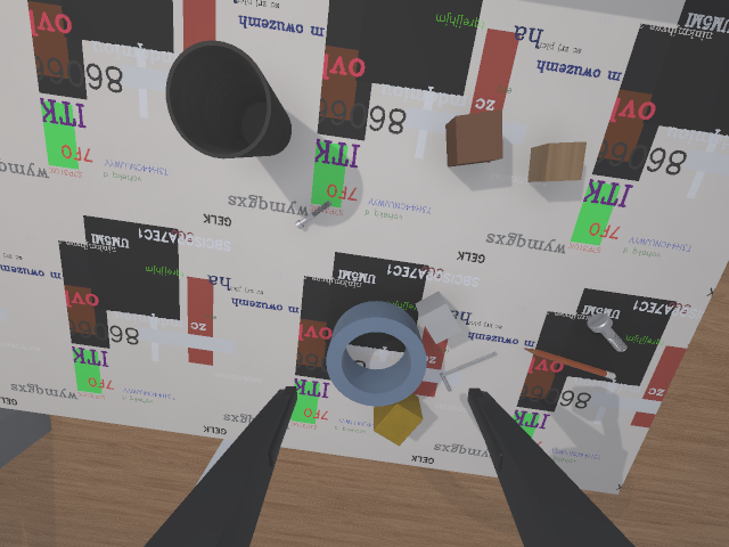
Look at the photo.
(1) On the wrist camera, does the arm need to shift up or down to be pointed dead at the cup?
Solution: up
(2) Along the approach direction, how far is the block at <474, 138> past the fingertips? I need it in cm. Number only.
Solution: 18.3
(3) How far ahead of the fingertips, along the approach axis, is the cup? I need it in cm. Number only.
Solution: 18.7
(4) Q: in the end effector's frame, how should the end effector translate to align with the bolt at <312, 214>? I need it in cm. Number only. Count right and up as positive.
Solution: (-7.1, +6.2)
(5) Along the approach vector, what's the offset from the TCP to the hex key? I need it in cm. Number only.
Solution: 21.8
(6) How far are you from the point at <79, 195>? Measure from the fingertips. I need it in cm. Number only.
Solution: 41.1
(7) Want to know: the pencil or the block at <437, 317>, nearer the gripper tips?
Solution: block
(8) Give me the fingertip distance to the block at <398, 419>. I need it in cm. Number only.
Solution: 24.9
